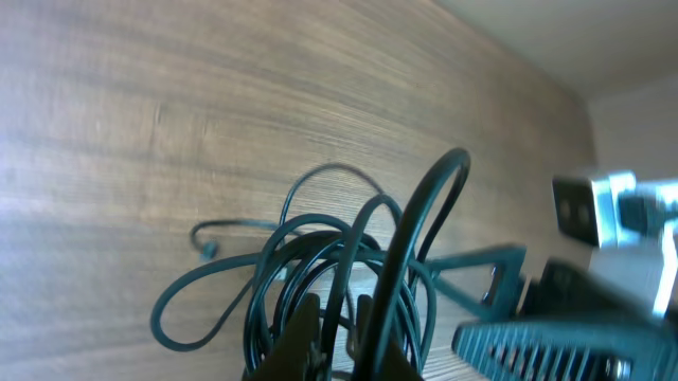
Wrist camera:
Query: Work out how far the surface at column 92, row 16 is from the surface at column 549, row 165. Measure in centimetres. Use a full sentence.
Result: Measured point to point, the surface at column 92, row 16 and the surface at column 549, row 165 are 71.6 cm apart.
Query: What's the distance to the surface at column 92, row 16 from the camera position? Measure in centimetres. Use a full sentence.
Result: From the viewpoint of this photo, the surface at column 92, row 16 is 25.5 cm away.
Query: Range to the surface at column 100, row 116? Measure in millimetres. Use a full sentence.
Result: The range from the camera to the surface at column 100, row 116 is 247 mm.
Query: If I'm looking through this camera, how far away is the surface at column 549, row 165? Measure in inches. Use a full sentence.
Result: Relative to the camera, the surface at column 549, row 165 sits at a depth of 25.8 in.
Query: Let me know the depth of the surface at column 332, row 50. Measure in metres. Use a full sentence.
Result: In camera coordinates, the surface at column 332, row 50 has a depth of 0.386 m.
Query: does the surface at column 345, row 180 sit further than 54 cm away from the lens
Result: No
